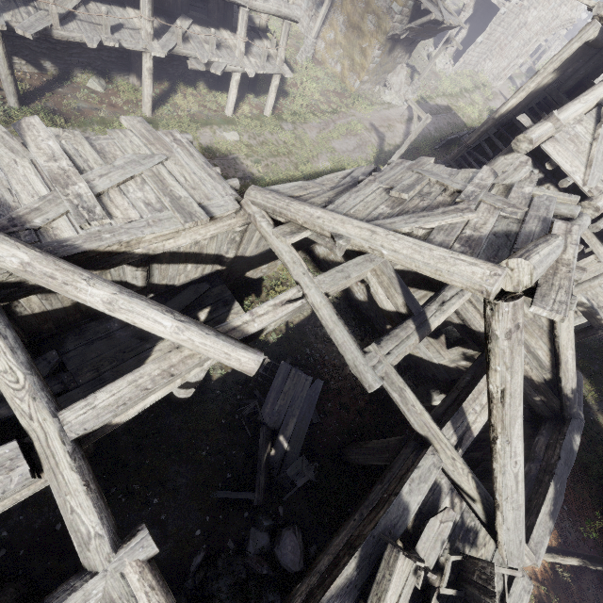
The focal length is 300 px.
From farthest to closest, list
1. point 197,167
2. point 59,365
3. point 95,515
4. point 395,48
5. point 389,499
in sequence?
point 395,48, point 59,365, point 197,167, point 389,499, point 95,515

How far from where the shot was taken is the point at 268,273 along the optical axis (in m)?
12.3

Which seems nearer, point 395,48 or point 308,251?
point 308,251

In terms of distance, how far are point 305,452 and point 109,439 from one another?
516cm

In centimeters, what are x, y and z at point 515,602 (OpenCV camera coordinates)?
(363, 510, 511)

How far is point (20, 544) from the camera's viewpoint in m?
6.12

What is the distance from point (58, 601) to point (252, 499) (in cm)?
514

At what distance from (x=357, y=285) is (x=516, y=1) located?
38.0 meters

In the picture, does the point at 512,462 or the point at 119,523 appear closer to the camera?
the point at 512,462

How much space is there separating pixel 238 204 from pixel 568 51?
46.1ft

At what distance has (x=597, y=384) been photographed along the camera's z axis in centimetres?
1430

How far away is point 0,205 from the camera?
15.4 ft

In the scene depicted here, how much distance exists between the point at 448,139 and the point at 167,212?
26785mm

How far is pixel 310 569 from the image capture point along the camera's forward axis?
4656mm

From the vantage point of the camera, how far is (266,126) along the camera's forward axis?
17.2 m

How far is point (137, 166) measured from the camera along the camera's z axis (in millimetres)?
5977

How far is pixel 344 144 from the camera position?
19672 millimetres

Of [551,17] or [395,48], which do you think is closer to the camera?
[395,48]

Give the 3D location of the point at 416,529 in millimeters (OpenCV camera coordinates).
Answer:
(1936, 3833, 5059)

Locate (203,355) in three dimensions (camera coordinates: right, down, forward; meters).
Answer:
(-1.56, 0.87, 4.82)

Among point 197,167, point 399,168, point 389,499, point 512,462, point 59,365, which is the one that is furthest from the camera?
point 59,365

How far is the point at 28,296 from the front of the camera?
478 centimetres

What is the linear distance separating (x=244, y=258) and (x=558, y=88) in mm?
17794
